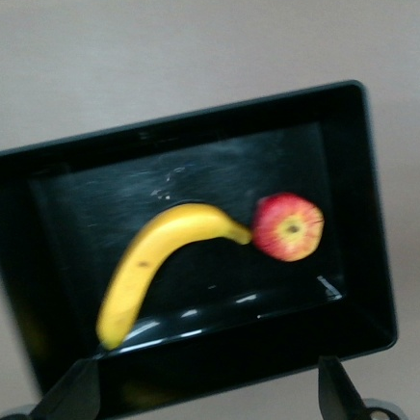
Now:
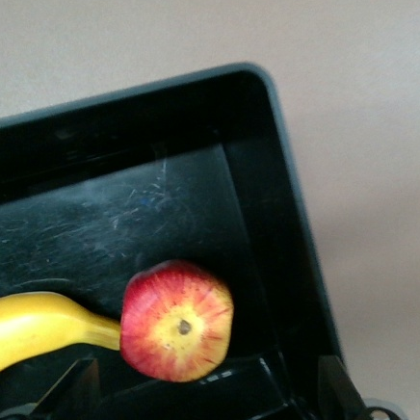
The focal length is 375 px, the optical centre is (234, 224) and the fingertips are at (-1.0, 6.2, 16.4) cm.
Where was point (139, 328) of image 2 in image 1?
[270, 225]
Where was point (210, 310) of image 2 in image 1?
[310, 220]
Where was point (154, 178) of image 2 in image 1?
[273, 140]
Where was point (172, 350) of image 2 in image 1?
[286, 240]
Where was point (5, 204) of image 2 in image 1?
[182, 149]
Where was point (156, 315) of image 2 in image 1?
[280, 219]
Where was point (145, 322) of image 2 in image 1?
[274, 222]
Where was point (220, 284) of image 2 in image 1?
[316, 206]
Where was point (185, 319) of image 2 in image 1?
[296, 223]
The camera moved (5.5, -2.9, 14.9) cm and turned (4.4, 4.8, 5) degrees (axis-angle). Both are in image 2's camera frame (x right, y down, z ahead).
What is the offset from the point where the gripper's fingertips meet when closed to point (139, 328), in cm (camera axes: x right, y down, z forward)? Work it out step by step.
Match in image 1: (270, 225)
Lens distortion: small
With the camera's turn undone = (270, 225) rotated by (-4.4, -4.8, -5) degrees = (240, 252)
Disparity in x = 240 - 139 = 101 px
Pixels from centre = 240 - 234 = 6 px
Depth = (focal length · move right - pixels from centre · move ahead) / disparity = (375 · 5.5 - 6 · 14.9) / 101 = (2062.5 - 89.4) / 101 = 1973.1 / 101 = 19.5 cm
Right of the camera = (x - centre x) · depth / focal length = (139 - 234) · 19.5 / 375 = -4.9 cm
Down from the camera = (y - centre y) · depth / focal length = (328 - 224) · 19.5 / 375 = 5.4 cm
From the fingertips = (right, down, depth) - fingertips = (-4.9, 5.4, 19.5) - (-1.0, 6.2, 16.4) = (-3.9, -0.8, 3.1) cm
Would the fingertips close on that exact spot? no
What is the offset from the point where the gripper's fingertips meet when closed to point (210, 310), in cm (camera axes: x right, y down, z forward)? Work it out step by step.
Match in image 1: (310, 220)
Lens distortion: small
With the camera's turn undone = (310, 220) rotated by (-4.4, -4.8, -5) degrees = (278, 243)
Disparity in x = 278 - 210 = 68 px
Pixels from centre = 278 - 234 = 44 px
Depth = (focal length · move right - pixels from centre · move ahead) / disparity = (375 · 5.5 - 44 · 14.9) / 68 = (2062.5 - 655.6) / 68 = 1406.9 / 68 = 20.7 cm
Right of the camera = (x - centre x) · depth / focal length = (210 - 234) · 20.7 / 375 = -1.3 cm
Down from the camera = (y - centre y) · depth / focal length = (310 - 224) · 20.7 / 375 = 4.7 cm
From the fingertips = (right, down, depth) - fingertips = (-1.3, 4.7, 20.7) - (-1.0, 6.2, 16.4) = (-0.3, -1.5, 4.3) cm
Would the fingertips close on that exact spot? no
